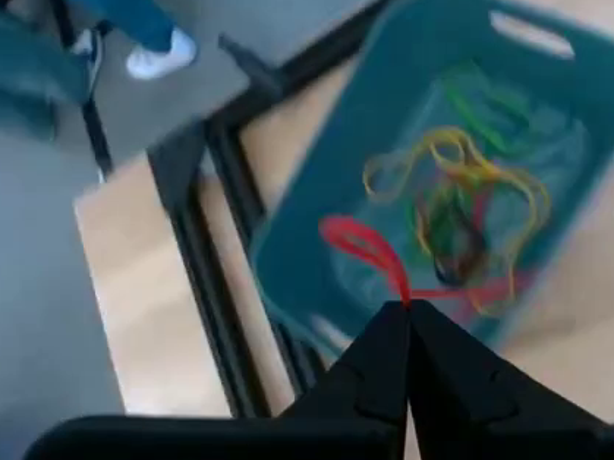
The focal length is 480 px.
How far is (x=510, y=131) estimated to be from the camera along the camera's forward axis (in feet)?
0.967

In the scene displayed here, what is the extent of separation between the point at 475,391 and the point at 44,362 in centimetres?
174.6

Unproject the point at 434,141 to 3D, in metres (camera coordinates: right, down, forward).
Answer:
(0.087, -0.060, 0.316)

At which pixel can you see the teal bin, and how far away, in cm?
(311, 223), 30.7 cm

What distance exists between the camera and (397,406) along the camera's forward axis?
60mm

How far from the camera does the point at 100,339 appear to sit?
1445 millimetres

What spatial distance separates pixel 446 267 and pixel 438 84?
12.5 centimetres

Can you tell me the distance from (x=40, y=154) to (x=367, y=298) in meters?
1.667

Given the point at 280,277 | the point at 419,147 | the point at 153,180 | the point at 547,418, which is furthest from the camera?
the point at 153,180

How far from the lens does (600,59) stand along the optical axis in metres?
0.221

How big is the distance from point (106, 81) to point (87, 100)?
0.095m

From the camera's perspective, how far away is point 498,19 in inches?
9.99

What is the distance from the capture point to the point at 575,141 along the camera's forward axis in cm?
27.7

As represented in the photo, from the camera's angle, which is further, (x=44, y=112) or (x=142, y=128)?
(x=44, y=112)

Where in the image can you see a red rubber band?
(368, 258)

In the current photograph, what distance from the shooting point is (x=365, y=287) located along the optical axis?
0.326 metres

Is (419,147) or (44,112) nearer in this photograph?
(419,147)

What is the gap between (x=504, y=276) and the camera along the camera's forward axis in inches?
11.20

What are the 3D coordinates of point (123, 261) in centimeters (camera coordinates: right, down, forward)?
(-16.1, 2.8, 43.4)
